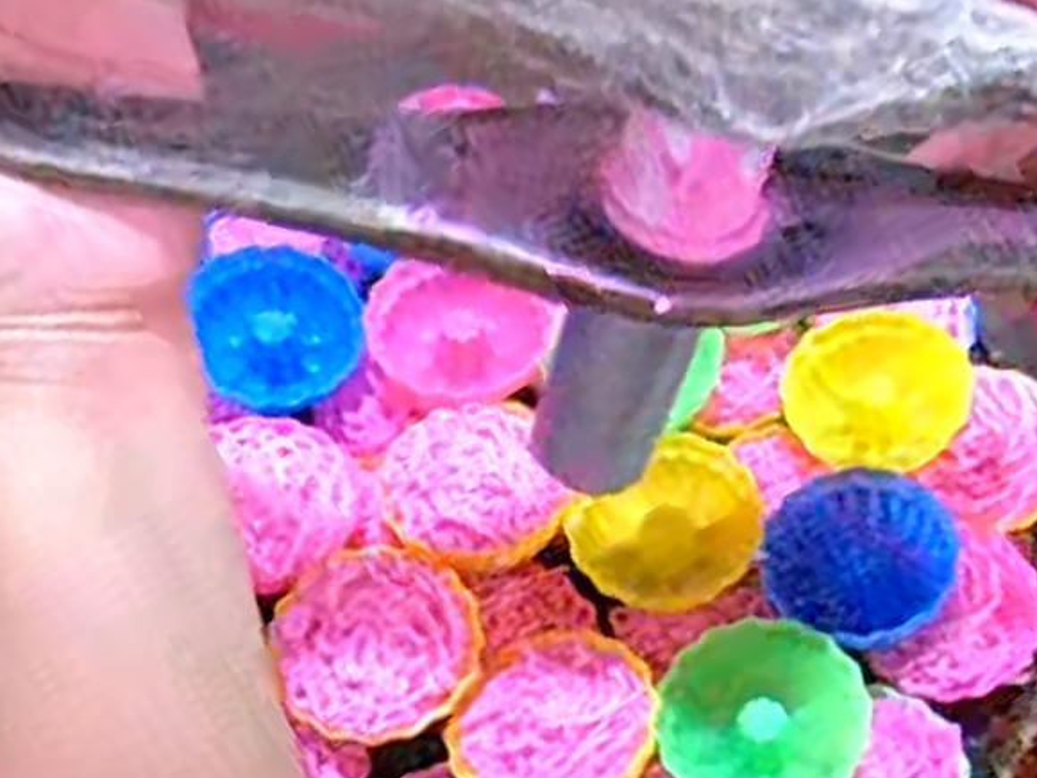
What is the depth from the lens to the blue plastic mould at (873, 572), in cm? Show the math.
Opposite edges: (760, 560), (959, 560)
Real span across the view ≈ 6.3 cm
Span in the image = 959 − 760 = 199 px
Focal length ≈ 1390 px
Depth = focal length × real span / span in the image = 1390 × 6.3 / 199 = 44.0 cm
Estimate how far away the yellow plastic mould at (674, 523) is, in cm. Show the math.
Opposite edges: (594, 586), (752, 475)
Real span across the view ≈ 6.3 cm
Span in the image = √((752 − 594)² + (586 − 475)²) = 193 px
Depth = focal length × real span / span in the image = 1390 × 6.3 / 193 = 45.4 cm
